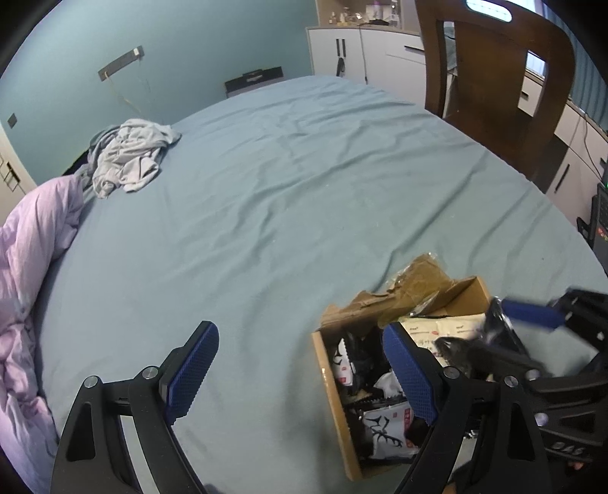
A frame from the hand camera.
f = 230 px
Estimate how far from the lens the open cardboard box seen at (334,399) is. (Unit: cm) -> 14.3 centimeters
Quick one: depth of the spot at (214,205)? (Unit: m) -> 0.366 meters
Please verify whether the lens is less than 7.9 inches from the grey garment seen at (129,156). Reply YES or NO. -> NO
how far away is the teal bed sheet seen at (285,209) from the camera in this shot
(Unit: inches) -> 13.4 inches
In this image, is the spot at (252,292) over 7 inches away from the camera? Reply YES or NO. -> YES
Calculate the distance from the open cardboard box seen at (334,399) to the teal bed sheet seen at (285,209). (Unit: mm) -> 265 millimeters
